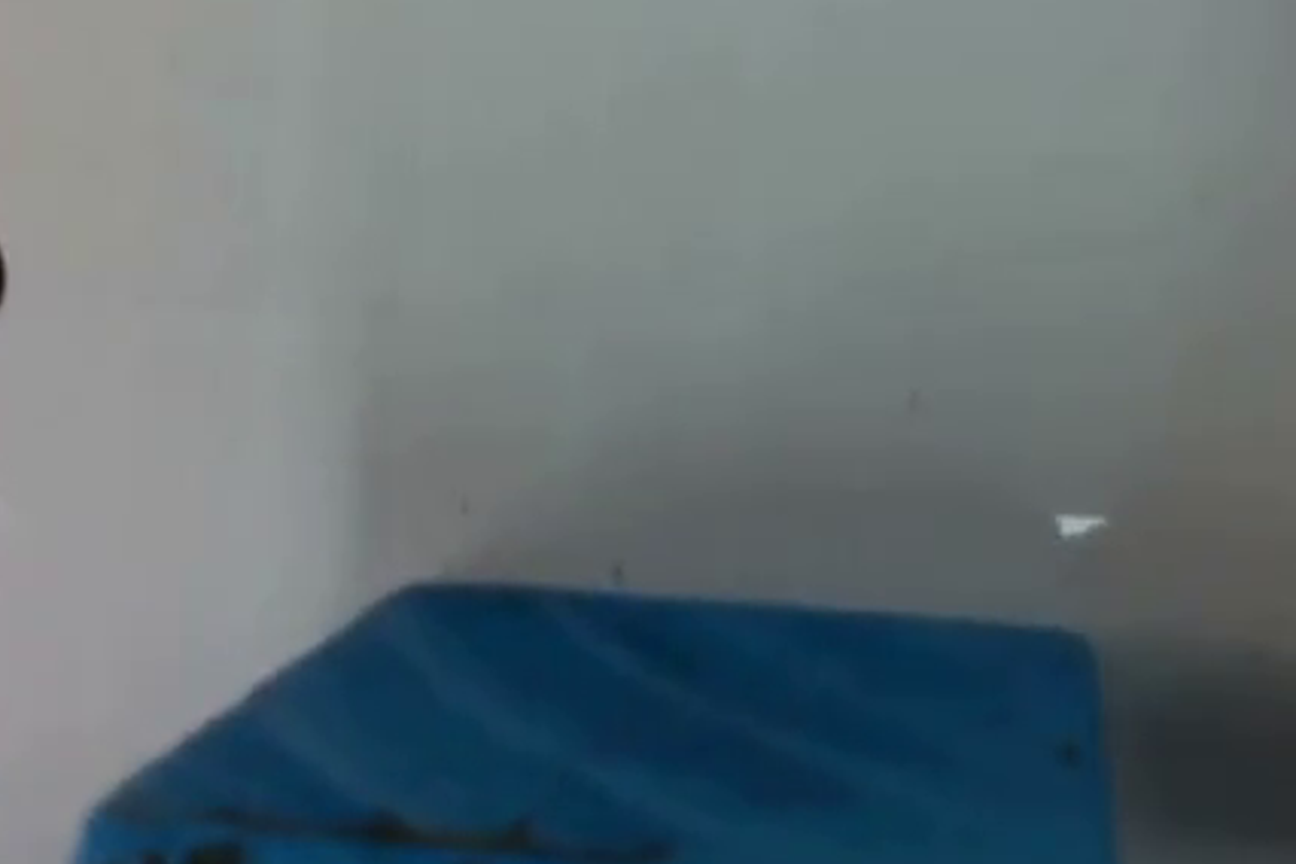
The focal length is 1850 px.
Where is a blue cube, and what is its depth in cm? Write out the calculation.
Location: (640, 786)
Edges: (144, 768), (1105, 768)
Span in the image = 1105 - 144 = 961 px
True span: about 5.2 cm
Depth = focal length * true span / span in the image = 1850 * 5.2 / 961 = 10.0 cm
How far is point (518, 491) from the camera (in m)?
0.14
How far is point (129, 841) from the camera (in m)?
0.09
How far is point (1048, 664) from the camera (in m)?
0.13
